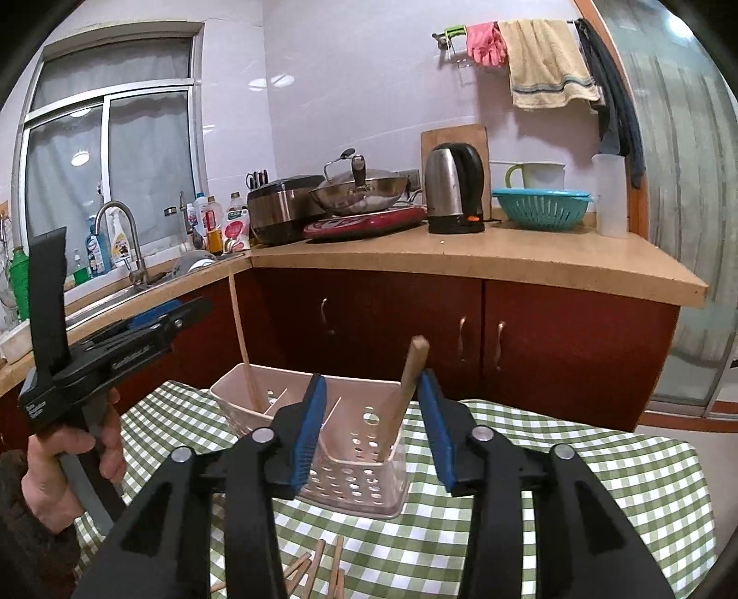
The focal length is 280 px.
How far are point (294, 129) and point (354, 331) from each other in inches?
48.61

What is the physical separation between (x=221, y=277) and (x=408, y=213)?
0.604 metres

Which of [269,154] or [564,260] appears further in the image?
[269,154]

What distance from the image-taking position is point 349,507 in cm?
24.1

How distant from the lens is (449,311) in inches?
20.14

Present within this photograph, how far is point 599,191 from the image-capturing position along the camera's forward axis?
501 millimetres

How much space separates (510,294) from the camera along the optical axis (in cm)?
42.5

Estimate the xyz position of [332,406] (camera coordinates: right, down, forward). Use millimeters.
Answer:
(-37, 93, 260)

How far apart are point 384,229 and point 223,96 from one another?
1344mm

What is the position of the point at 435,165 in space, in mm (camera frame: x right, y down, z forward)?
(159, -358, 624)

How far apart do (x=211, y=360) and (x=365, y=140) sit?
1.053 metres

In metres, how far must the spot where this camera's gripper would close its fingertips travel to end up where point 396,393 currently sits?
0.104

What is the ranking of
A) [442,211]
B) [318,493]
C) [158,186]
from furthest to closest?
[158,186], [442,211], [318,493]

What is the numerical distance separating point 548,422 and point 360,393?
0.988 ft

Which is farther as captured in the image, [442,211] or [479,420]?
[442,211]

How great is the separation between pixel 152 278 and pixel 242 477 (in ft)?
3.955

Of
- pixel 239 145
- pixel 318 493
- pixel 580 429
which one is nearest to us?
pixel 318 493

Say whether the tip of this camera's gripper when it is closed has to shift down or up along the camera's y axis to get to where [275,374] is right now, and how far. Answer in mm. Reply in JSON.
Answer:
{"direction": "down", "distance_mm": 30}

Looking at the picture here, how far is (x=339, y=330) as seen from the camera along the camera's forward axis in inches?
28.46

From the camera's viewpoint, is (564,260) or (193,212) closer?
(564,260)

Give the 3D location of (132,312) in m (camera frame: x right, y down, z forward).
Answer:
(-0.635, 0.007, 0.554)

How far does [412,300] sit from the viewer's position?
55.2 centimetres

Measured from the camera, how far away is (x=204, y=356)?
0.759m

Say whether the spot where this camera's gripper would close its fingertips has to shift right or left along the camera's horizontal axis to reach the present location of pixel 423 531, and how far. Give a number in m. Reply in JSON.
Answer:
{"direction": "right", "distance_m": 0.051}

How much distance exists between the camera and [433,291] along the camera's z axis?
0.516 meters

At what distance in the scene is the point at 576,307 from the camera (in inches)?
14.10

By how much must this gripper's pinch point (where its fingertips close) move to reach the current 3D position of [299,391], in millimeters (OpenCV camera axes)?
(-73, 45, 140)
